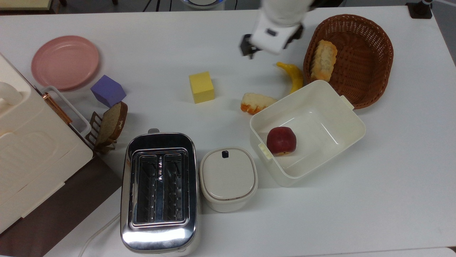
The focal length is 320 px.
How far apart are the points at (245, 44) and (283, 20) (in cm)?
14.4
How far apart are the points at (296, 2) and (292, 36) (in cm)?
24.7
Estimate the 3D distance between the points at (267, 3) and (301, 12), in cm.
6.5
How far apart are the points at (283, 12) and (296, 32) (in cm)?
17.9
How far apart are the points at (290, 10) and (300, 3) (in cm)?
2.5
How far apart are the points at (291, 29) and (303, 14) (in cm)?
3.3
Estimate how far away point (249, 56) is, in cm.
80.0
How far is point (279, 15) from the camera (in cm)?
57.8
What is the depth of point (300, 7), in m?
0.547
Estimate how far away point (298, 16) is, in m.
0.584
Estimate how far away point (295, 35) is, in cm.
77.0
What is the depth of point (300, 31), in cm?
73.3
